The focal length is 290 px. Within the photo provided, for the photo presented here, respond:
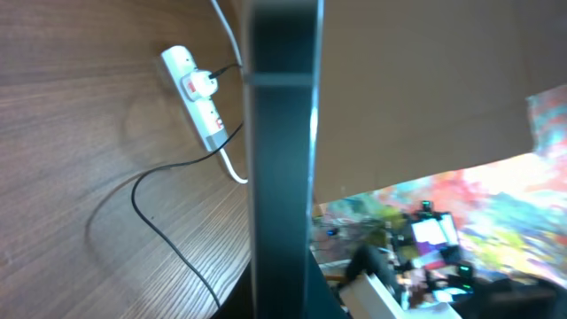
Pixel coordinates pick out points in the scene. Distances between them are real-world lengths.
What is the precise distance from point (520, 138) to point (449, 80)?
248mm

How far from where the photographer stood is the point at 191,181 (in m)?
0.503

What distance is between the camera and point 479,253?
7.754 ft

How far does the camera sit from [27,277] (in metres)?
0.273

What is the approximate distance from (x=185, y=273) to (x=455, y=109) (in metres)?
0.770

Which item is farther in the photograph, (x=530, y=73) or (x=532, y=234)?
(x=532, y=234)

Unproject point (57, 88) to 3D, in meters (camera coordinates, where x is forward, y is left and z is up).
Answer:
(0.343, 0.275, 0.087)

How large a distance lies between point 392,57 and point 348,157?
0.321 meters

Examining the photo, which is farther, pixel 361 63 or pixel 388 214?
pixel 388 214

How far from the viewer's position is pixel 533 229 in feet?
7.244

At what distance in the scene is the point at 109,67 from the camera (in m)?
0.416

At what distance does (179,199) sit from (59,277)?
19.2 cm

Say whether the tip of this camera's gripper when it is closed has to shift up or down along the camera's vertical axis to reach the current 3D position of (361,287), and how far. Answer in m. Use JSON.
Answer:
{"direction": "down", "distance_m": 0.050}

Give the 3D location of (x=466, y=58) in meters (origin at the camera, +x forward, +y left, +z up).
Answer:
(0.724, -0.464, 0.258)

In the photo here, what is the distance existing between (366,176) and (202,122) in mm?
585

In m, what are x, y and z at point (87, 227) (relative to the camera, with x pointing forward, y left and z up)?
(0.331, 0.229, -0.078)

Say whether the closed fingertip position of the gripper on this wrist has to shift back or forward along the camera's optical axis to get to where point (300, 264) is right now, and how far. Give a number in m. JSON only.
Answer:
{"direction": "back", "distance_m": 0.036}

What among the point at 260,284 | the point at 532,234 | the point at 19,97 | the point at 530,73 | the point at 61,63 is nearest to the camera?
the point at 260,284

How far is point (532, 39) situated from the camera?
2.207 feet

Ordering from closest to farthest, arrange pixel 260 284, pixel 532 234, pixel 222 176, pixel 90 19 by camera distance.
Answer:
pixel 260 284 → pixel 90 19 → pixel 222 176 → pixel 532 234

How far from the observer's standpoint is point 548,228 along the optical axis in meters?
2.175

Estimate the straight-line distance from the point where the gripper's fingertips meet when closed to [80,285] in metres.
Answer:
0.325

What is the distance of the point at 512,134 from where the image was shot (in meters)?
0.760

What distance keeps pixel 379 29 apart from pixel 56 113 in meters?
0.728

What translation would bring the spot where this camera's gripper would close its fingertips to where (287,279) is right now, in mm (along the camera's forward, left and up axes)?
(-35, -2, 9)

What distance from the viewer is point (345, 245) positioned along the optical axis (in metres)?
2.557
